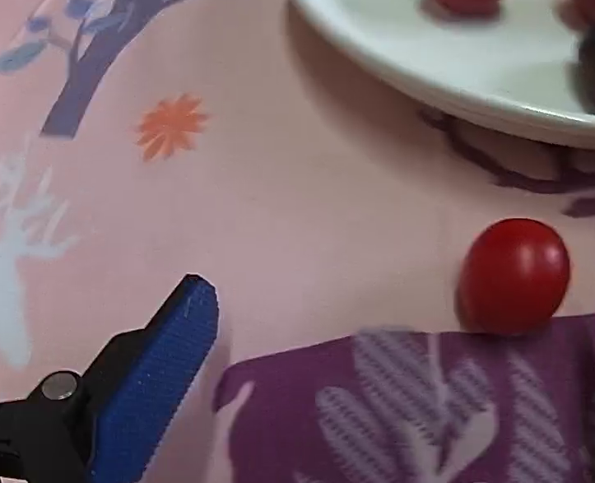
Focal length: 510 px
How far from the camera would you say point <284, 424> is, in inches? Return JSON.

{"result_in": 5.2}

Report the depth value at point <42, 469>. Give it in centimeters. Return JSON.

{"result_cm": 6.3}

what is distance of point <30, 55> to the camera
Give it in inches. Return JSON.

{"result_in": 10.0}

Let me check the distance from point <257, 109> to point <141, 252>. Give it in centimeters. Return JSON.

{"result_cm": 7.2}

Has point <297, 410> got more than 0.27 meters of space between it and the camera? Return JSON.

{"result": false}

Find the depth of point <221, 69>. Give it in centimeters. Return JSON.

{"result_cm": 21.2}

